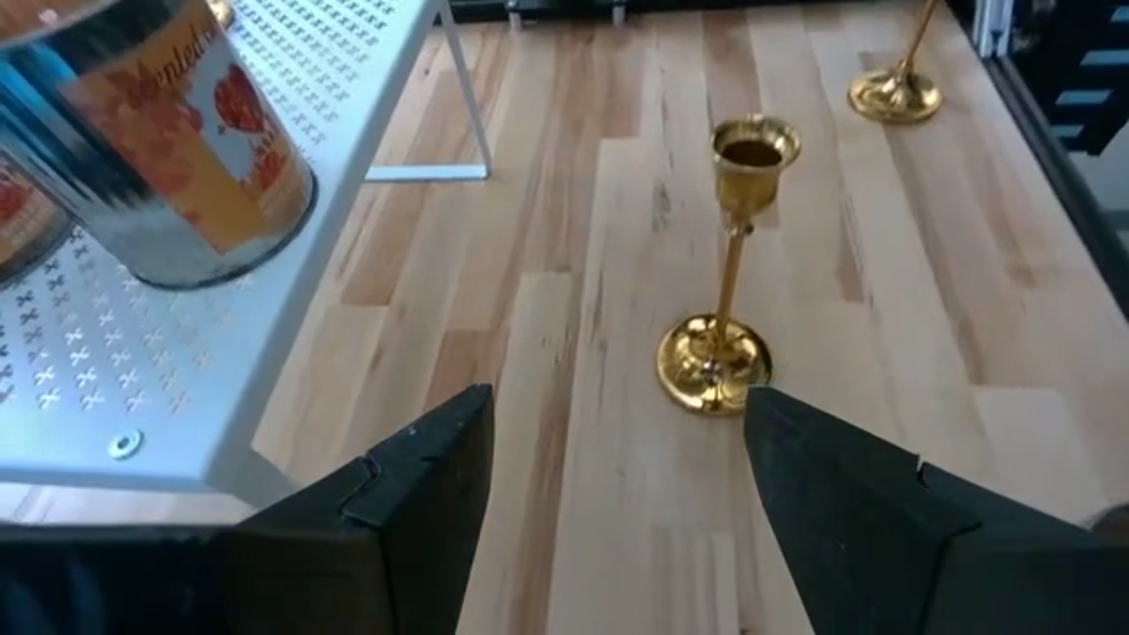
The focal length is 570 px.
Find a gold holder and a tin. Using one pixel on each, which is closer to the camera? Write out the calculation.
Gold holder: at (715, 360), depth ~ 32.2 cm
Tin: at (143, 133), depth ~ 16.6 cm
Comparison: 16.6 < 32.2
Closer: tin
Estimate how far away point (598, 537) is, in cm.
28.9
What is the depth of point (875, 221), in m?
0.389
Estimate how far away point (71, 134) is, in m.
0.161
